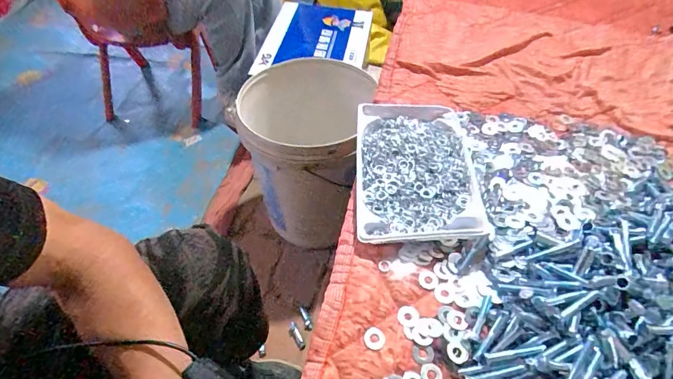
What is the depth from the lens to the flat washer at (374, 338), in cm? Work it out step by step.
Opposite edges: (374, 327), (374, 350)
Real size across the view ≈ 2.4 cm
Apparent size = 350 - 327 = 23 px
Focal length ≈ 400 px
Depth = focal length × real size / apparent size = 400 × 2.4 / 23 = 41.7 cm
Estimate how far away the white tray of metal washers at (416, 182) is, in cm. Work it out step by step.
Opposite edges: (420, 105), (420, 241)
Real size across the view ≈ 18.8 cm
Apparent size = 241 - 105 = 136 px
Depth = focal length × real size / apparent size = 400 × 18.8 / 136 = 55.3 cm
